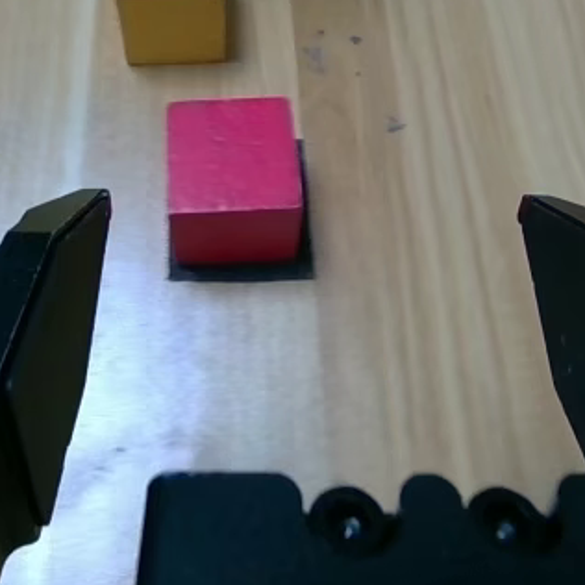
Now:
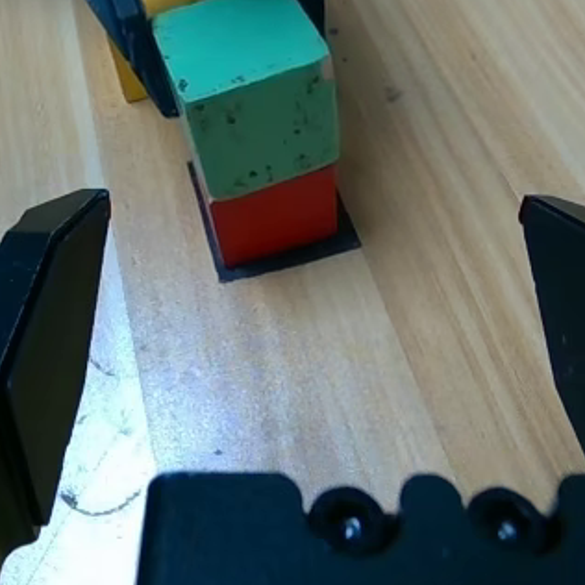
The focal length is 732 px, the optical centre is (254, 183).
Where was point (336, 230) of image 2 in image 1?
[293, 257]
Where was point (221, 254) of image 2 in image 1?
[174, 257]
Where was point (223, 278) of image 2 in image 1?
[172, 276]
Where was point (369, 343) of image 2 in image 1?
[293, 379]
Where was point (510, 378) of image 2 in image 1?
[417, 452]
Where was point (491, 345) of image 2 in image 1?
[410, 413]
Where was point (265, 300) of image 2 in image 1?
[206, 309]
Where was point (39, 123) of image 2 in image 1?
[38, 65]
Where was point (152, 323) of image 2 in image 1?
hidden
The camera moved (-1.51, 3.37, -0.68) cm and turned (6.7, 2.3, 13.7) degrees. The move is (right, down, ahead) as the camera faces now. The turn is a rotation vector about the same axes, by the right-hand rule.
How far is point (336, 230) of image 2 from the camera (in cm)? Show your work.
In image 1: (293, 257)
Lens distortion: small
Corrected for the turn = (293, 257) rotated by (-6.7, -2.3, -13.7) degrees = (291, 336)
Parallax in y = 336 - 230 = 106 px
Pixels from centre = 336 - 183 = 153 px
Depth = (focal length * move down - pixels from centre * move ahead) / parallax = (732 * 3.37 - 153 * (-0.68)) / 106 = (2466.84 - (-104.04)) / 106 = 2570.88 / 106 = 24.3 cm
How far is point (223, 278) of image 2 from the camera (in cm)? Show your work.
In image 1: (172, 276)
Lens distortion: small
Corrected for the turn = (172, 276) rotated by (-6.7, -2.3, -13.7) degrees = (176, 386)
Parallax in y = 386 - 278 = 108 px
Pixels from centre = 386 - 183 = 203 px
Depth = (focal length * move down - pixels from centre * move ahead) / parallax = (732 * 3.37 - 203 * (-0.68)) / 108 = (2466.84 - (-138.04)) / 108 = 2604.88 / 108 = 24.1 cm
